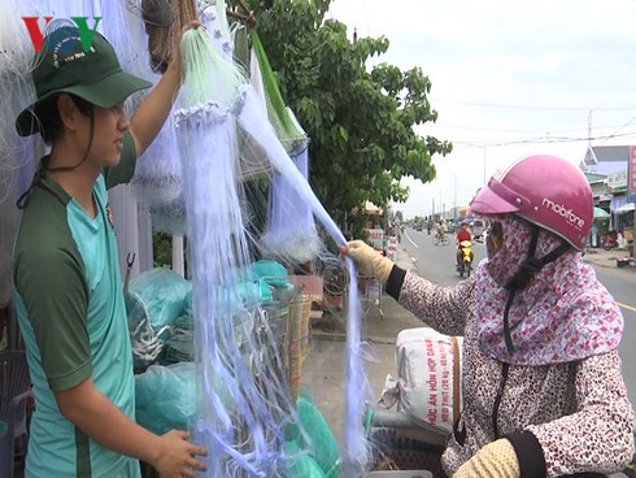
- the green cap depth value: 6 feet.
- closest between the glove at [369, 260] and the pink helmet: The pink helmet.
